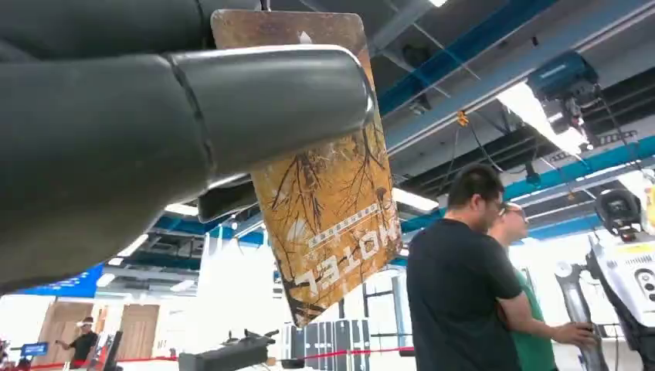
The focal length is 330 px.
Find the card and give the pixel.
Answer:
[324,186]

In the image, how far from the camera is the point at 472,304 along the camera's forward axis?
3.378 feet
